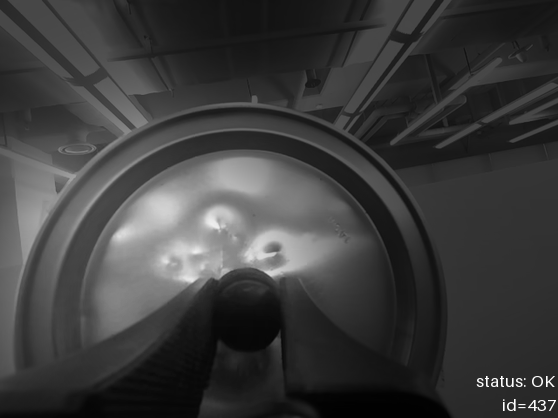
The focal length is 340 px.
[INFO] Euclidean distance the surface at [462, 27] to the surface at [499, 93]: 2.65 m.
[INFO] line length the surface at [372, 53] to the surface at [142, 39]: 1.52 m.
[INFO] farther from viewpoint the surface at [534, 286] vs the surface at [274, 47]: The surface at [274, 47].
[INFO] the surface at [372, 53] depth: 2.40 m.
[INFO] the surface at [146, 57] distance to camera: 2.06 m.
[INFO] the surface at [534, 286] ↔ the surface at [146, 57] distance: 2.25 m.
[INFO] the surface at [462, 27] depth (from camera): 2.28 m.
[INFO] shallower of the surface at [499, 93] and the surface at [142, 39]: The surface at [142, 39].
